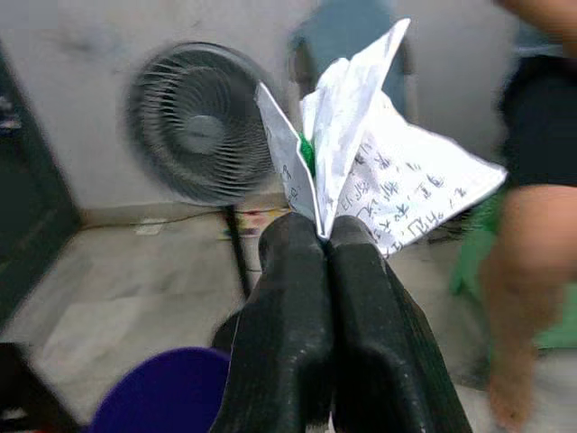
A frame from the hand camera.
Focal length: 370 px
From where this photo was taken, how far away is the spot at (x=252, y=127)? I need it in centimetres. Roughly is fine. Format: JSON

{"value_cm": 56}

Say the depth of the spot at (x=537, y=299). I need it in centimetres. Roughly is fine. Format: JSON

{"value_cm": 54}

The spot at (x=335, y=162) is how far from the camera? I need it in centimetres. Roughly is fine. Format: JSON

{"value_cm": 9}

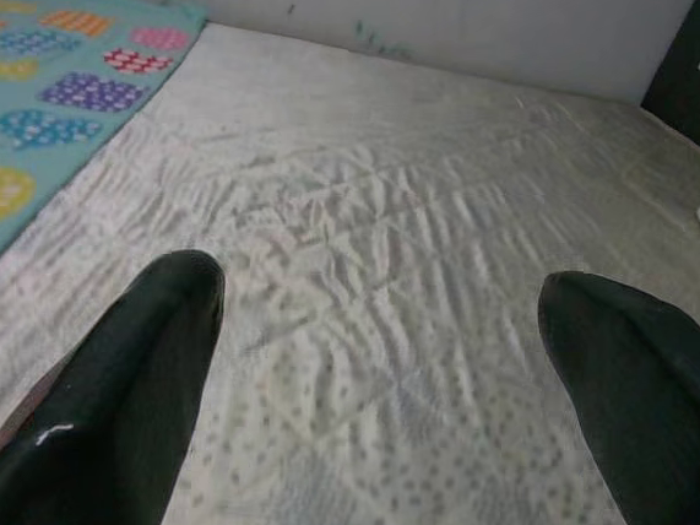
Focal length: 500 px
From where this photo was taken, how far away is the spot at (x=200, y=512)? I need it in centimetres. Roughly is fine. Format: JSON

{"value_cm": 31}

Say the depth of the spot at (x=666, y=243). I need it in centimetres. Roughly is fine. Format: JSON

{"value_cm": 74}

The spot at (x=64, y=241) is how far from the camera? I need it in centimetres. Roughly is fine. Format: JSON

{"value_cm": 48}

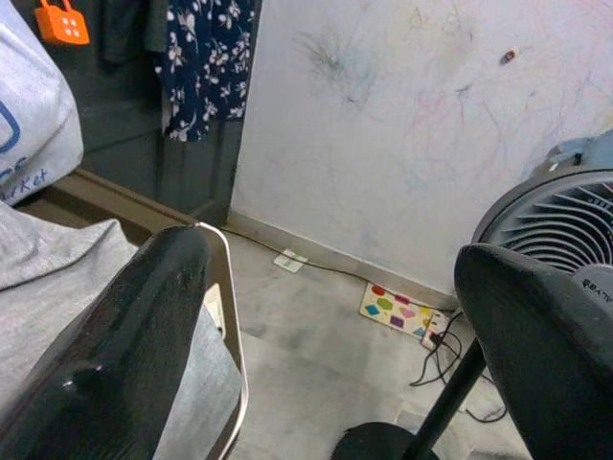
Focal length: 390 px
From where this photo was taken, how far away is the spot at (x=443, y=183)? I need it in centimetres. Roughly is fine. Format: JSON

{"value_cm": 119}

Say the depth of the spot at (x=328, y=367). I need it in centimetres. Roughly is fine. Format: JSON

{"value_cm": 103}

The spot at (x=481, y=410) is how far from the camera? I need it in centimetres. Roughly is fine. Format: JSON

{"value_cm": 104}

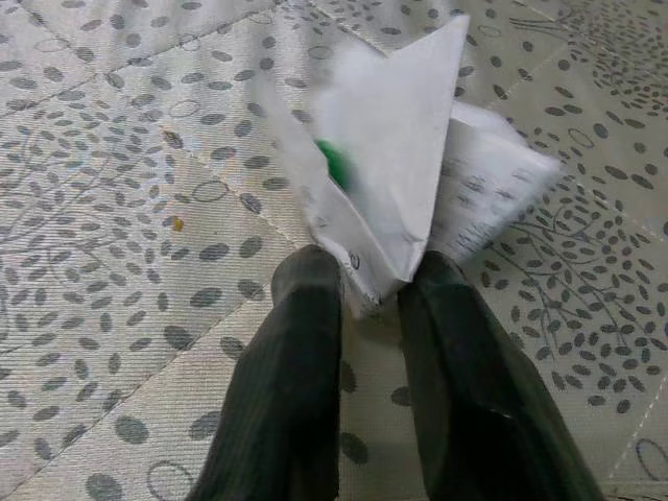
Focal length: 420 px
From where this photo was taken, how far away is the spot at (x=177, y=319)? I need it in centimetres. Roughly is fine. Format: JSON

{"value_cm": 10}

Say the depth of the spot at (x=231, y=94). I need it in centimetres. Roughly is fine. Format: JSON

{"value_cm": 14}

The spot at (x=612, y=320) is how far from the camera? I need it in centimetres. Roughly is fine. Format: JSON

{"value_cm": 12}

